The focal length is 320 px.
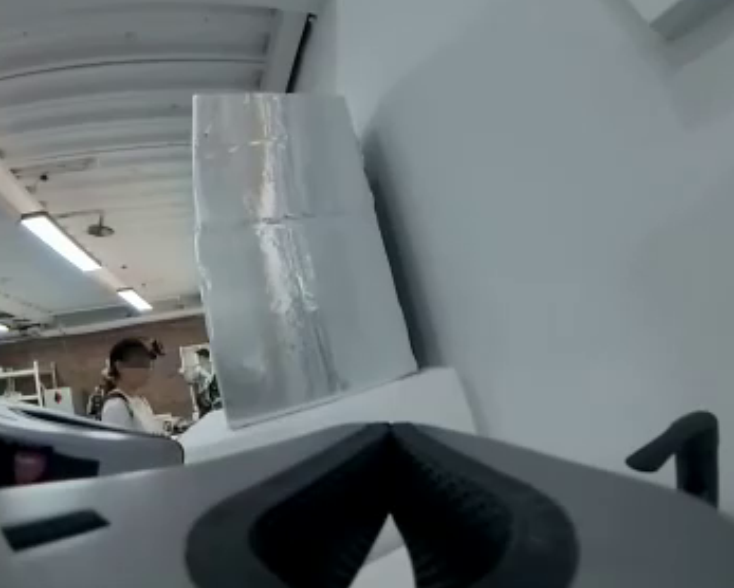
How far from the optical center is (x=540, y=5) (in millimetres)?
309

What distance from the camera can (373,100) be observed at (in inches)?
29.79

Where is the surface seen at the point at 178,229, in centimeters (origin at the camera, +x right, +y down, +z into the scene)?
(-199.6, -65.1, 308.8)

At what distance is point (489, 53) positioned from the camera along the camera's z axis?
411 mm

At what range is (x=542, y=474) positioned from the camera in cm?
7.1

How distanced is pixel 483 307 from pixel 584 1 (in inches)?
19.06

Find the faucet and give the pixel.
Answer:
(680, 457)

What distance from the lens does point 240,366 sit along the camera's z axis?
503 mm

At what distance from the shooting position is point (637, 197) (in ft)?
0.92

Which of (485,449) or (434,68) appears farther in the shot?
(434,68)

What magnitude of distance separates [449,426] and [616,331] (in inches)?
12.46

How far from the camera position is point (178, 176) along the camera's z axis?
224.5cm

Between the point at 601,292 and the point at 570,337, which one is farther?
the point at 570,337

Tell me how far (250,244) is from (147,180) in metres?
2.36

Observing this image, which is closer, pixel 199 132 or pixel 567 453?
pixel 567 453

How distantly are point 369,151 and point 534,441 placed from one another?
2.522ft

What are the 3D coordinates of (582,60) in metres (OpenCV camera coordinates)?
(0.271, -0.292, 0.291)

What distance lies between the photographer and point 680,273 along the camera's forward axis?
25.3 centimetres
